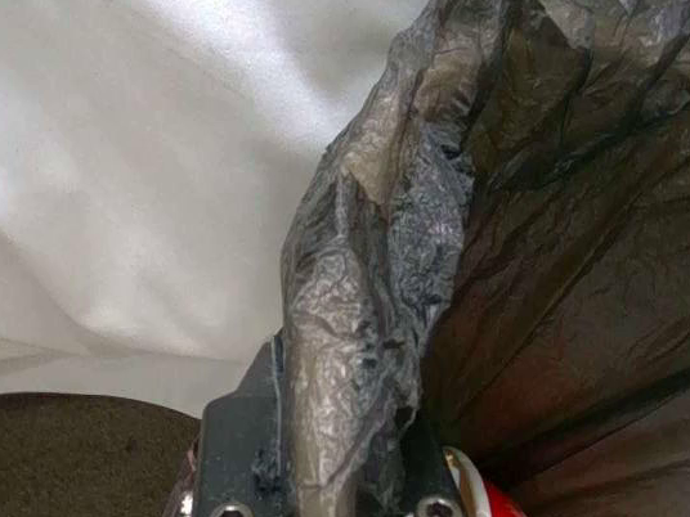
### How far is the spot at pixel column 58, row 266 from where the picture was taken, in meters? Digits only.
0.243

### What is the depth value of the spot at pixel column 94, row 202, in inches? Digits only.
9.0

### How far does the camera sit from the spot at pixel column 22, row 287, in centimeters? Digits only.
25.1

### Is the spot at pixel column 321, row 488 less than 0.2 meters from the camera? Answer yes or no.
yes

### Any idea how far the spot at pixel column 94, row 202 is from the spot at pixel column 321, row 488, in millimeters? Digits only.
164

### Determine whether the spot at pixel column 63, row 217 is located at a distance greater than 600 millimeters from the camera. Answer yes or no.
no

